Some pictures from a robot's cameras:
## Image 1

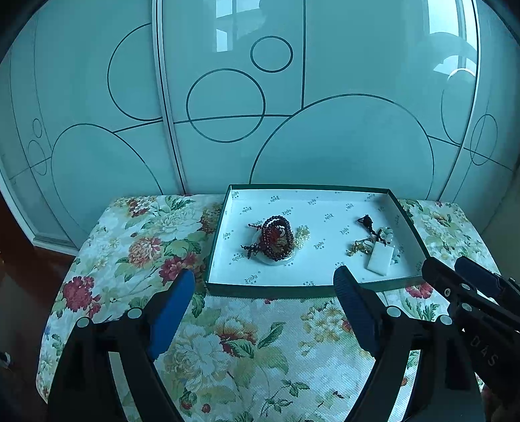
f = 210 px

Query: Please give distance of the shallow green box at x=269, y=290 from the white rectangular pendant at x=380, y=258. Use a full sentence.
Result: As the crow flies, the shallow green box at x=269, y=290 to the white rectangular pendant at x=380, y=258 is 7.2 in.
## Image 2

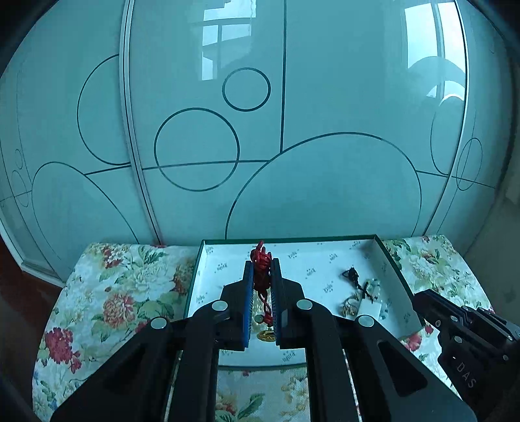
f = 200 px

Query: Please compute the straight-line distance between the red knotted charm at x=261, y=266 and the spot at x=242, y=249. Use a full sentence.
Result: Measured in 3D, the distance from the red knotted charm at x=261, y=266 to the spot at x=242, y=249 is 9.4 in.
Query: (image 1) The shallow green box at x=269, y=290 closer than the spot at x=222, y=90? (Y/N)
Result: Y.
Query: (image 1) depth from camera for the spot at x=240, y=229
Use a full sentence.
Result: Relative to the camera, the spot at x=240, y=229 sits at a depth of 13.4 in.
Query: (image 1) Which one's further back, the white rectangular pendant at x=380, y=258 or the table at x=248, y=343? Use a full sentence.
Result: Between the white rectangular pendant at x=380, y=258 and the table at x=248, y=343, the greater distance from the camera belongs to the white rectangular pendant.
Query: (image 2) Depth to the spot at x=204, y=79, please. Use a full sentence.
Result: The camera sees the spot at x=204, y=79 at a depth of 9.4 in.
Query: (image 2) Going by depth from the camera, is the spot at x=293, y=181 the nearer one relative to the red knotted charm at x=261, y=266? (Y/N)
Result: N.
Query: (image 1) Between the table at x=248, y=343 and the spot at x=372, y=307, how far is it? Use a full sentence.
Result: distance from the spot at x=372, y=307 to the table at x=248, y=343 is roughly 7.1 in
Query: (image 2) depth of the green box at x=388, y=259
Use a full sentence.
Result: The green box at x=388, y=259 is at a depth of 11.9 in.
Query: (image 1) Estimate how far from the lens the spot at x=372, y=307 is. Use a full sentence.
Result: By my estimate, the spot at x=372, y=307 is 2.9 in from the camera.
